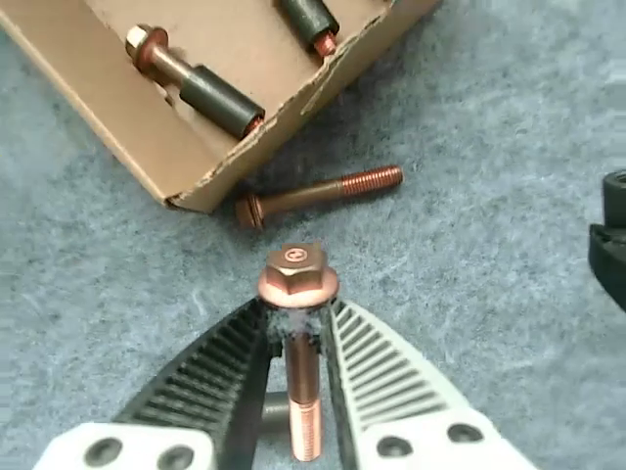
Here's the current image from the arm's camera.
proximity winner the cardboard box at pixel (108, 128) vs the loose bolt at pixel (318, 193)	cardboard box
the spot at (115, 117) or the copper bolt at pixel (297, 278) nearer camera	copper bolt at pixel (297, 278)
the spot at (609, 433) depth estimate (cm)	19.4
point-to-point distance the loose bolt at pixel (318, 193)–the cardboard box at pixel (108, 128) (cm)	8.6
